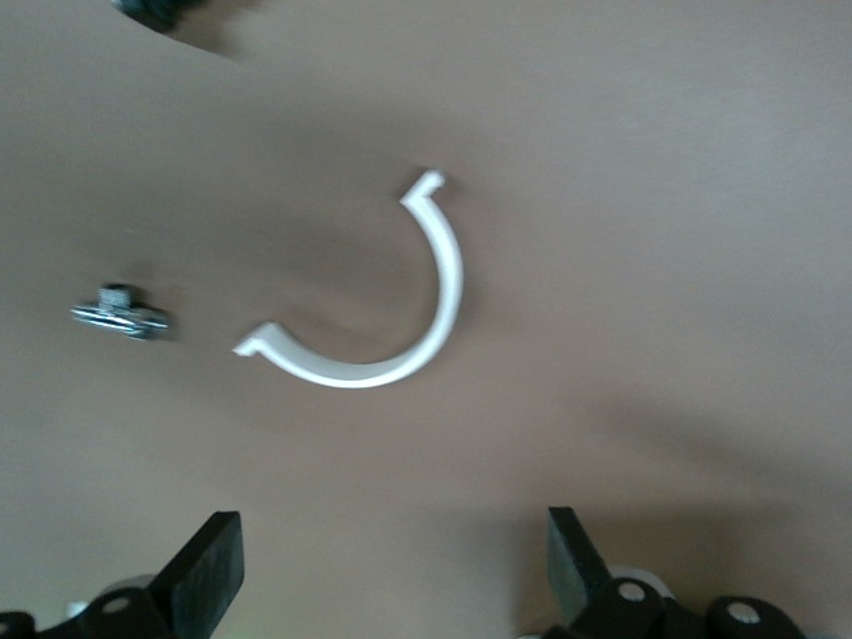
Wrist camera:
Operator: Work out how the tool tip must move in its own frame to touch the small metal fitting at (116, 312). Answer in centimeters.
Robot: 22.7 cm left, 5.2 cm up and 22.8 cm forward.
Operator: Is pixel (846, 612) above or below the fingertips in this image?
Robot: Below.
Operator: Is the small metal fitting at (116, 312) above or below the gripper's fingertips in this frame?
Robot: Above.
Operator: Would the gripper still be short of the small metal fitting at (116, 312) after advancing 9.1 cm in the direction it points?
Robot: Yep.
